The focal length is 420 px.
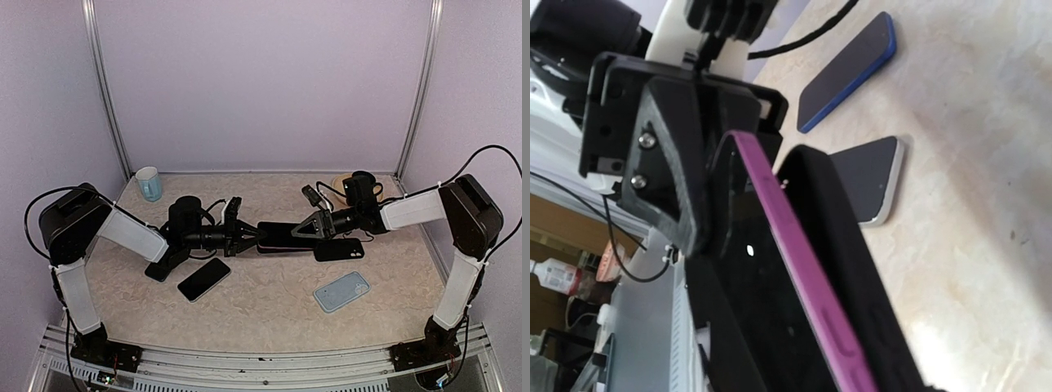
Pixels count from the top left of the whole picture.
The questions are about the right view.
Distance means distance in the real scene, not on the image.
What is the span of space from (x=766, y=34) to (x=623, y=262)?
64.0 centimetres

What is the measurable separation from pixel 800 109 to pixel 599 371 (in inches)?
28.12

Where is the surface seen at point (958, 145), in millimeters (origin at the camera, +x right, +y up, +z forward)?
(112, 33, 258)

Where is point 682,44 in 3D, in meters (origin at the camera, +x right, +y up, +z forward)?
(-0.051, 0.074, 0.193)

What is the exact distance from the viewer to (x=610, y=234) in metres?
0.61

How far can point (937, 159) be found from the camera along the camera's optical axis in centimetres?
27.0

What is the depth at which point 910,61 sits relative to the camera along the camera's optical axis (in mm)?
340

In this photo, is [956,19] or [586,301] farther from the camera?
[586,301]

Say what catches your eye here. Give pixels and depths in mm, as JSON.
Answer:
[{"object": "black case", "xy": [859, 278], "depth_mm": 88}]

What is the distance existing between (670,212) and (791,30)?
1.811ft

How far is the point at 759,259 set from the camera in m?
0.10

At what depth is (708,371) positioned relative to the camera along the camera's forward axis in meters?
0.13

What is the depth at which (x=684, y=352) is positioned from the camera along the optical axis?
1.598ft

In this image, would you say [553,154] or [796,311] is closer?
[796,311]

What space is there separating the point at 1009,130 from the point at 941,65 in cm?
9.8

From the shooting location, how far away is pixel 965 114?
0.861ft

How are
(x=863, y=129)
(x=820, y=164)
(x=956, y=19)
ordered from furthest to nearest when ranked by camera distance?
(x=863, y=129)
(x=956, y=19)
(x=820, y=164)

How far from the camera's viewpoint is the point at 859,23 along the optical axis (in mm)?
449
